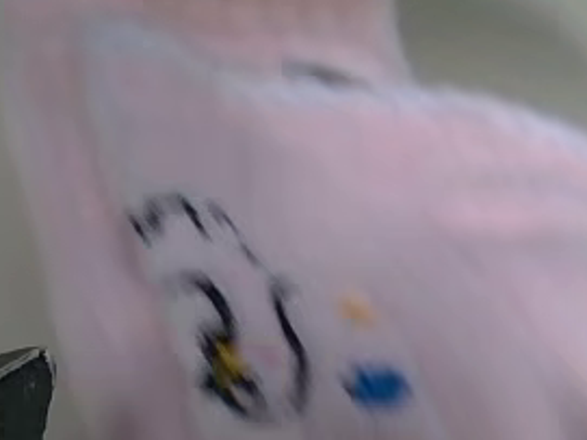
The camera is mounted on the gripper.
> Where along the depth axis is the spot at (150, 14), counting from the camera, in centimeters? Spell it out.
twenty centimetres
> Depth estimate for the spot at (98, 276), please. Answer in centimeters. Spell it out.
fifteen centimetres
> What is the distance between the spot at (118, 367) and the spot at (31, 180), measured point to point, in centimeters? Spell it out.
four centimetres
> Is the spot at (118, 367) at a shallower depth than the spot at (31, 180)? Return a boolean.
true
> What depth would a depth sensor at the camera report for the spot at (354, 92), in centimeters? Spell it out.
twenty-one centimetres
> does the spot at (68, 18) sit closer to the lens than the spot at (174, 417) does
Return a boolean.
false
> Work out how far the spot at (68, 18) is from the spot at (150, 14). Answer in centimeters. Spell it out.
two centimetres
